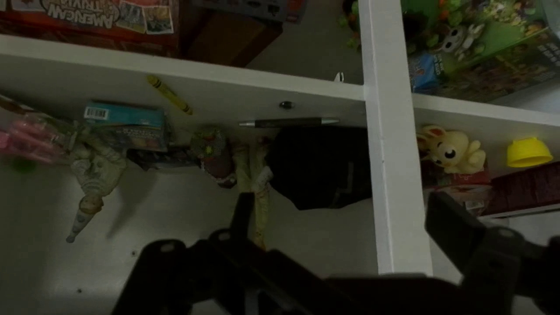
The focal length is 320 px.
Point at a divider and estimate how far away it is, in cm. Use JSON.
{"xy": [392, 145], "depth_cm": 34.2}
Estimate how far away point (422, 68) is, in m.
0.66
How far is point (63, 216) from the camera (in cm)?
62.2
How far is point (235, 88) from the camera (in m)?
0.36
